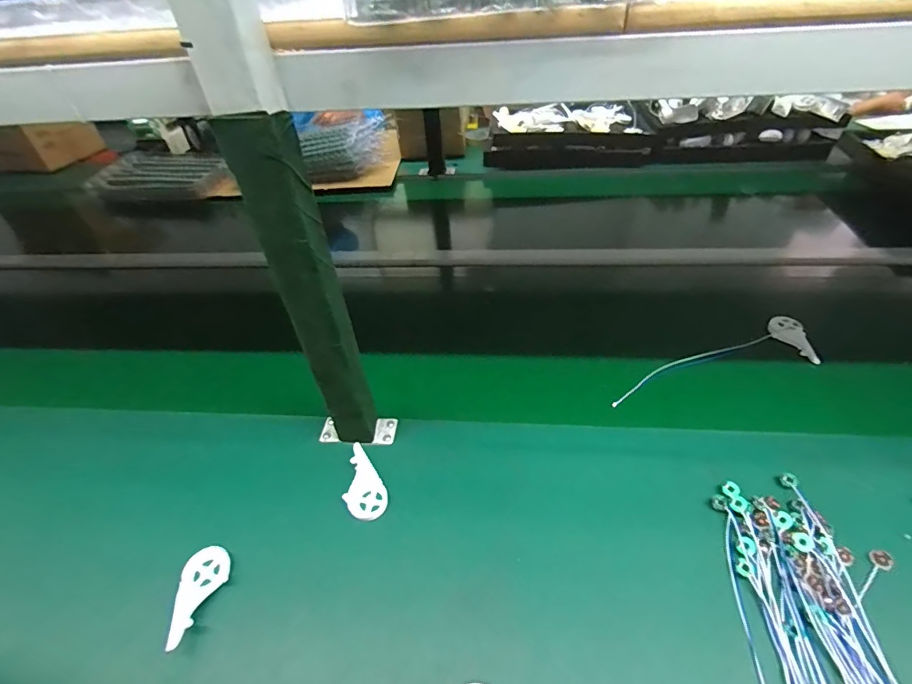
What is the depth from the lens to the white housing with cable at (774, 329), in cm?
66.2
